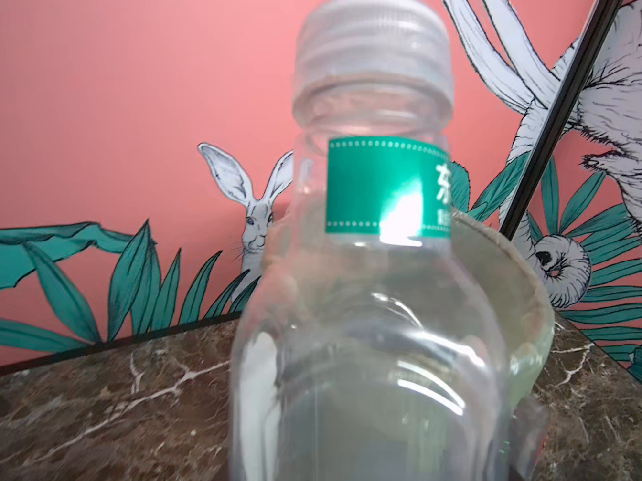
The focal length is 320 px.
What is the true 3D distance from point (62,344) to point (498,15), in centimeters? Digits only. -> 88.5
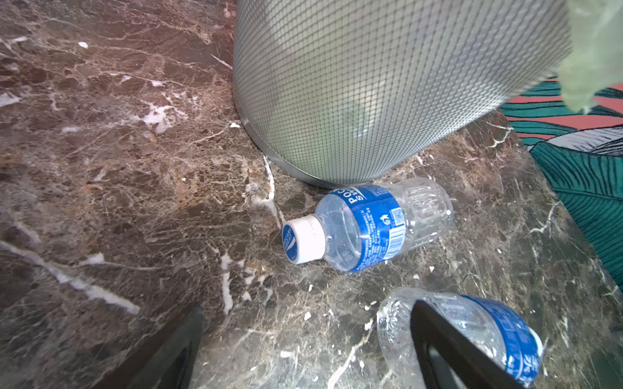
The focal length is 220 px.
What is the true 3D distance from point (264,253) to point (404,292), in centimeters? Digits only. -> 13.8
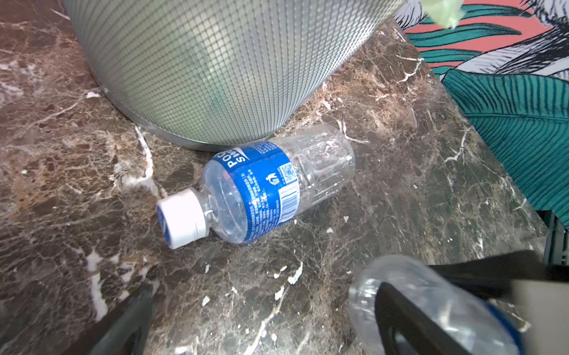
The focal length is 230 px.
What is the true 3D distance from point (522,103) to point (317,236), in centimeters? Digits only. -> 58.6
